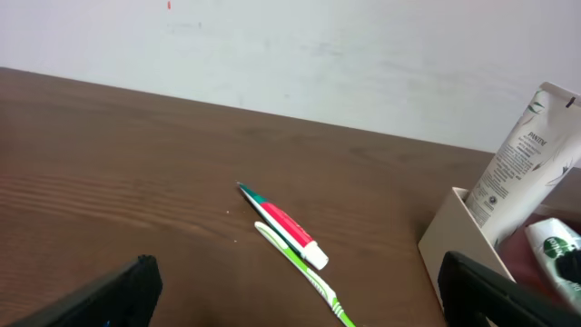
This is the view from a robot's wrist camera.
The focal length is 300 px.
Operator: For the tube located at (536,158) to come late in a sideways sweep across the picture, which side should the sweep start on, right or left?
Robot: Left.
Operator: Taking horizontal pixel position as a number rising toward the right, does the tube score higher than the toothpaste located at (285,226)?
Robot: Yes.
